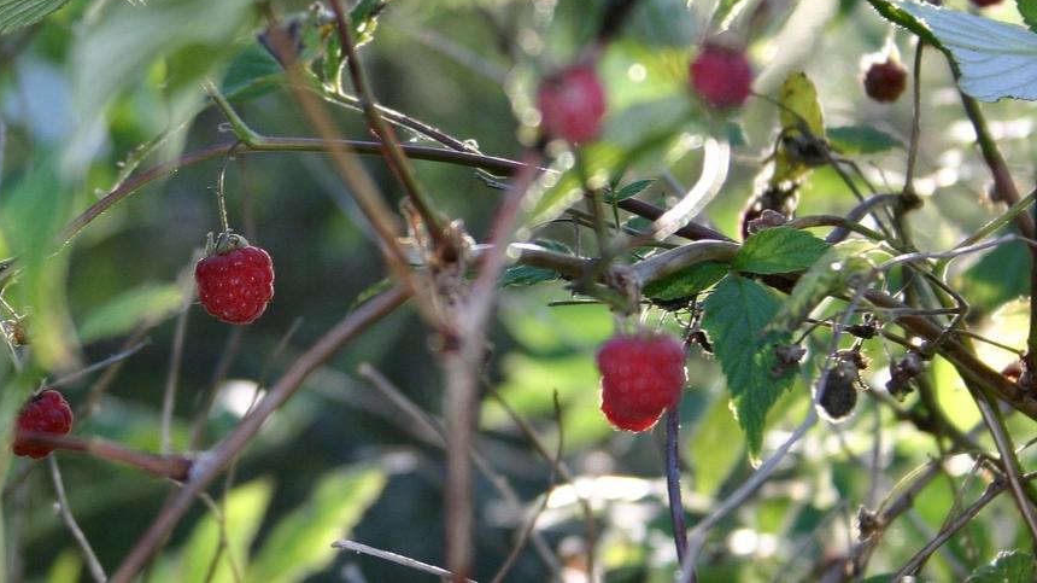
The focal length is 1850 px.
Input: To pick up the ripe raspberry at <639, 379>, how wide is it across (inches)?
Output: 0.6 inches.
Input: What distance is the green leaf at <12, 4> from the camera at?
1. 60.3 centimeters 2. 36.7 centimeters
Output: 2
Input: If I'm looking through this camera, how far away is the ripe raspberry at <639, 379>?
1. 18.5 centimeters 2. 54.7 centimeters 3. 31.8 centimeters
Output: 3
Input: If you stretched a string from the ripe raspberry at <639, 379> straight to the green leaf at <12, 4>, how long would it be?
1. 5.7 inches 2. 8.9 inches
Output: 1
